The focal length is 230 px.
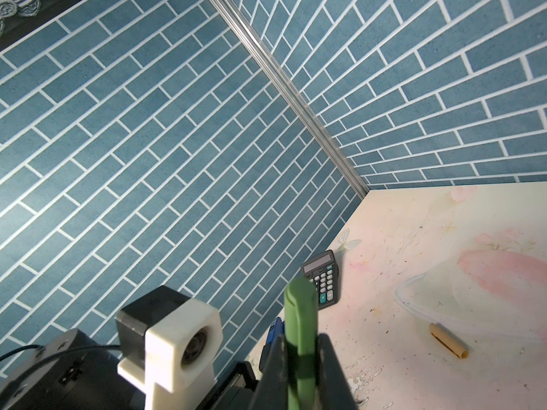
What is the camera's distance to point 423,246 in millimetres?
449

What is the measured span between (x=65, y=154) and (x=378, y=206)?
787 mm

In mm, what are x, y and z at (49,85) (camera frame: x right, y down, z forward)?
(-472, -238, 564)

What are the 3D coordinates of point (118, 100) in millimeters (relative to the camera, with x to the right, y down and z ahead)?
(-359, -228, 601)

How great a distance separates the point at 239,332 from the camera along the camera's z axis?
0.696 metres

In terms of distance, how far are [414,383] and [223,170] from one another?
604 millimetres

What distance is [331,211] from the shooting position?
78.7 centimetres

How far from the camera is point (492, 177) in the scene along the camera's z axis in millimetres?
426

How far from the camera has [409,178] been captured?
609 millimetres

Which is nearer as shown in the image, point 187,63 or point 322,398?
point 322,398

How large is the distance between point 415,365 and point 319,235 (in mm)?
478

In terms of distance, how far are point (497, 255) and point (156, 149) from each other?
743 millimetres

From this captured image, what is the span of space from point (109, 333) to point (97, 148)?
1.364 feet

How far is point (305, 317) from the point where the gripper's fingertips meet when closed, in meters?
0.022

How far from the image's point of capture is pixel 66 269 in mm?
577

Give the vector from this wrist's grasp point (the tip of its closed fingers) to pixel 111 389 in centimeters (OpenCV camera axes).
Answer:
(-11.6, 6.0, 7.0)

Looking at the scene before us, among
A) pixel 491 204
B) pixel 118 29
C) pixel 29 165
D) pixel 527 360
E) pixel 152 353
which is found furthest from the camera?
pixel 118 29

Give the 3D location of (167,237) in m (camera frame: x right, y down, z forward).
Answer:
(-0.273, 0.083, 0.635)

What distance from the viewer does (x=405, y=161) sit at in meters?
0.574

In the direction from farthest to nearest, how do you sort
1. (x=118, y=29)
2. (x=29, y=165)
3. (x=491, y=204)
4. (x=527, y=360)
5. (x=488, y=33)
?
(x=118, y=29) → (x=29, y=165) → (x=491, y=204) → (x=488, y=33) → (x=527, y=360)

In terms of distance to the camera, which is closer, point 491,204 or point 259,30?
point 491,204

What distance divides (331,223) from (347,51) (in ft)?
1.566

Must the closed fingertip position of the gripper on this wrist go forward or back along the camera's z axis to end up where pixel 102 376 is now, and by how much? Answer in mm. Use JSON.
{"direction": "forward", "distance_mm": 68}

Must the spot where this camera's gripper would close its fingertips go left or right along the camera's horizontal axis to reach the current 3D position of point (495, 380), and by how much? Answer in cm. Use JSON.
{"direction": "right", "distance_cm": 25.8}

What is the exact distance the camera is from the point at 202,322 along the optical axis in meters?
0.117

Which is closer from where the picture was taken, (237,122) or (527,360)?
(527,360)

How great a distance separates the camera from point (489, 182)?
1.435 feet
